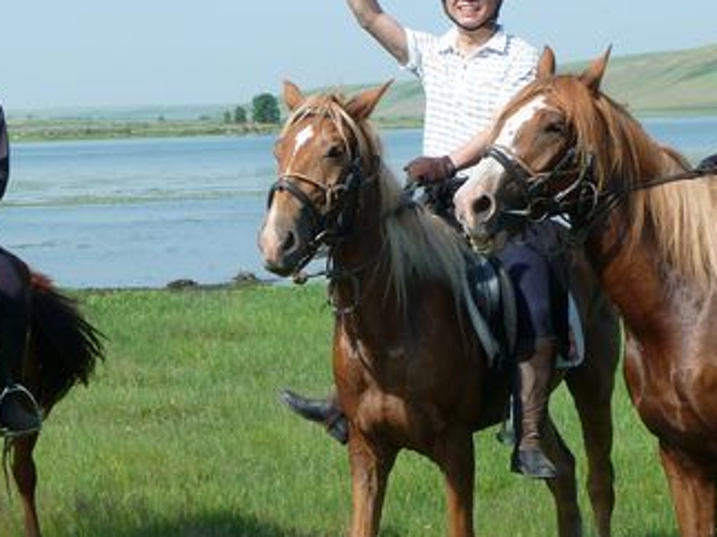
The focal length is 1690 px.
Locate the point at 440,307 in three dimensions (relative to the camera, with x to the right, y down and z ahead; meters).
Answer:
(0.36, 0.17, 7.45)

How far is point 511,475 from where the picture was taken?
11346 mm

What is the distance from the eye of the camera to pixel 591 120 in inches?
256

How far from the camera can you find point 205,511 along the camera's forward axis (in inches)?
414

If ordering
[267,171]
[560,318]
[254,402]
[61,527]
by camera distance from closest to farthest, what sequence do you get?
1. [560,318]
2. [61,527]
3. [254,402]
4. [267,171]

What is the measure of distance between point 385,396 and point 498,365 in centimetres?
72

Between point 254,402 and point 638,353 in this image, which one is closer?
point 638,353

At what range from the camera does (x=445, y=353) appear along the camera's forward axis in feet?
24.2

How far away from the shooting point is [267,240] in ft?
21.6

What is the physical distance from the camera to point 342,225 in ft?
23.0

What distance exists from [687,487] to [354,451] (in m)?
1.47

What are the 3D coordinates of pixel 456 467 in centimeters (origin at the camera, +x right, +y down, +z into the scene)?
(43, 88, 747)

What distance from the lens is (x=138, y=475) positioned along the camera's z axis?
1150 cm

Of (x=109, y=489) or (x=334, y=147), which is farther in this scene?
(x=109, y=489)

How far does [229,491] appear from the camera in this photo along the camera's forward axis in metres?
10.9

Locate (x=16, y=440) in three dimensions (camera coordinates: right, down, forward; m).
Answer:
(-1.98, 1.00, 9.78)

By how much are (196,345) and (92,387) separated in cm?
308

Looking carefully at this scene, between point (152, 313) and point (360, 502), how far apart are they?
15.1 m

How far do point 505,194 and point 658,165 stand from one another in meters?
0.86

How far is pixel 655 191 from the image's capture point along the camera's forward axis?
6.80 meters

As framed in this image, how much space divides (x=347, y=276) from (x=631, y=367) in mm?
1251

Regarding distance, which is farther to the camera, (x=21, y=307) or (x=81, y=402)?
(x=81, y=402)

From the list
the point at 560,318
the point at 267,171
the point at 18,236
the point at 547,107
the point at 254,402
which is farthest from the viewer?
the point at 267,171
